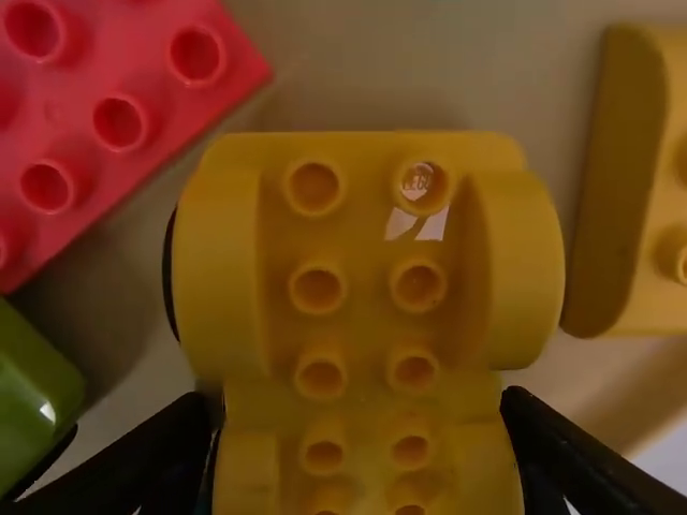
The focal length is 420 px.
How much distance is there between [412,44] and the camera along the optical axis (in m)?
0.079

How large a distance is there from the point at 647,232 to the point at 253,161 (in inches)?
2.67

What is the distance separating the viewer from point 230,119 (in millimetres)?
80

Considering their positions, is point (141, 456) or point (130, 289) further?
point (130, 289)

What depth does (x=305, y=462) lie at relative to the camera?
0.225 ft

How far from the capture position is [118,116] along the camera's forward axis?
67 mm

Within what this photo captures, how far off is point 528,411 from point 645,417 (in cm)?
4.6

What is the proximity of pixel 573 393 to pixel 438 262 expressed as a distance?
2.70 inches

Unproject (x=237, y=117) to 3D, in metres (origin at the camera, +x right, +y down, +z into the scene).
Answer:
(-0.022, -0.028, 0.080)

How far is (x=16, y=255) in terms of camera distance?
0.241 feet

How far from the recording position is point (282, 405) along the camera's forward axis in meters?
0.069

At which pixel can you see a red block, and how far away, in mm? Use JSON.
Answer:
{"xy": [134, 102], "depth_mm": 64}

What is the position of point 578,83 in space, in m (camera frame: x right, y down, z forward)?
(0.045, -0.036, 0.083)

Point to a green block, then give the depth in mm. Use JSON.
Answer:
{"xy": [27, 396], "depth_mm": 70}

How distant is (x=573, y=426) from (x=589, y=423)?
1.73 inches

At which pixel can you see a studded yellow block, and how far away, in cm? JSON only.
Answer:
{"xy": [365, 279], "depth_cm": 6.4}

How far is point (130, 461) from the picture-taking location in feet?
0.207

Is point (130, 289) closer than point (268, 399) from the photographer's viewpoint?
No

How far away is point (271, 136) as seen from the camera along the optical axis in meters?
0.064
